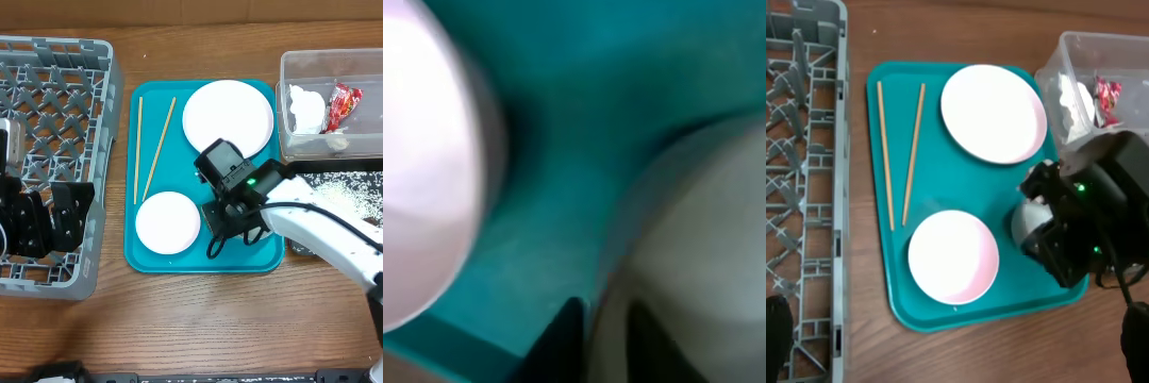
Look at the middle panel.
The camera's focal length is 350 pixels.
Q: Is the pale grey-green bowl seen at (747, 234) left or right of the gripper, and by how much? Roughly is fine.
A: 5 centimeters right.
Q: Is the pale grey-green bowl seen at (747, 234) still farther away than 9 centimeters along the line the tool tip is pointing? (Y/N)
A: N
